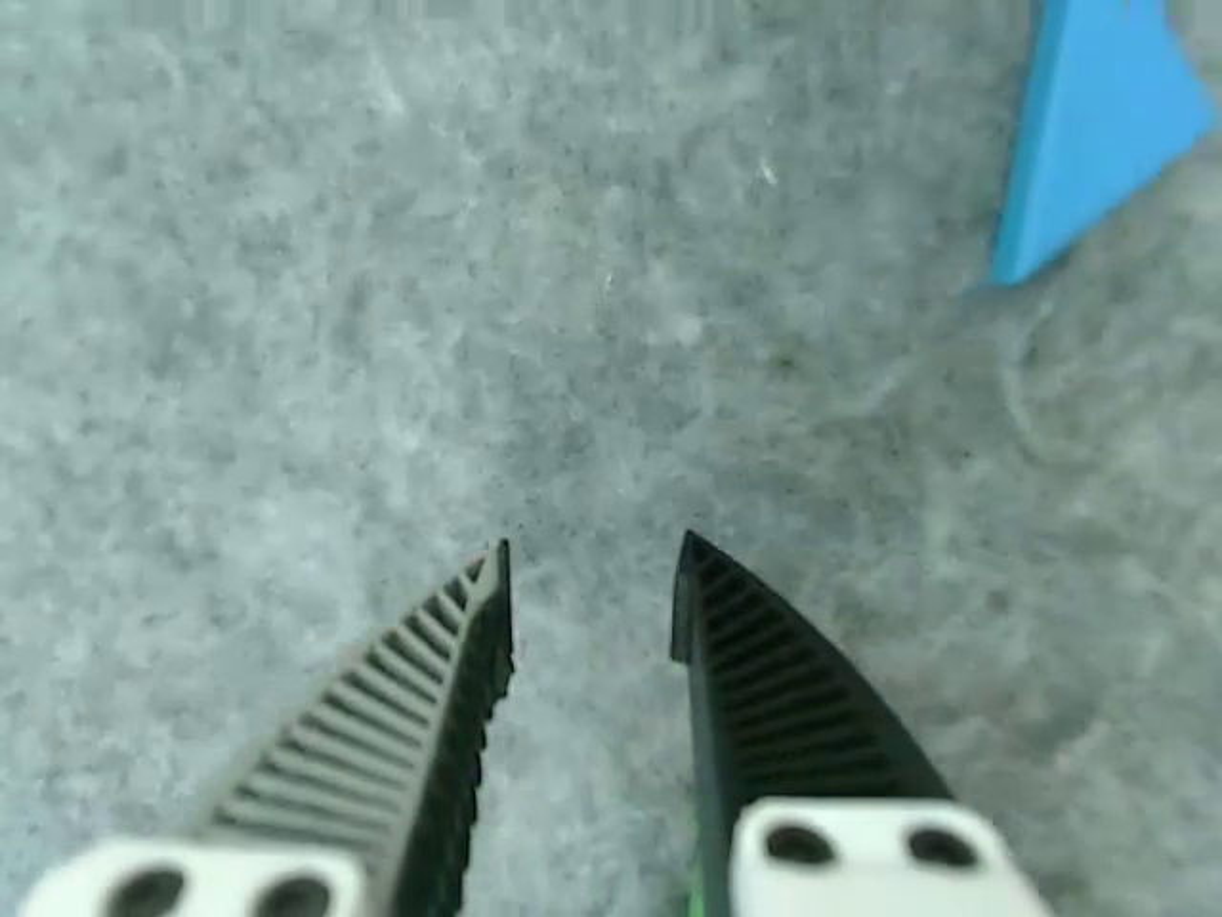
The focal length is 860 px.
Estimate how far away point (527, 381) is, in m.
0.130
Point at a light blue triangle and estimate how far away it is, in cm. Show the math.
Pixel: (1098, 134)
Endpoints: (1019, 130), (1172, 159)
Size in pixels = √((1172 - 1019)² + (159 - 130)²) = 156 px
Real size ≈ 2.0 cm
Distance = focal length · real size / size in pixels = 860 · 2.0 / 156 = 11.0 cm
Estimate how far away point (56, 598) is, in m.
0.135
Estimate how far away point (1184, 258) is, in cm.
12.9
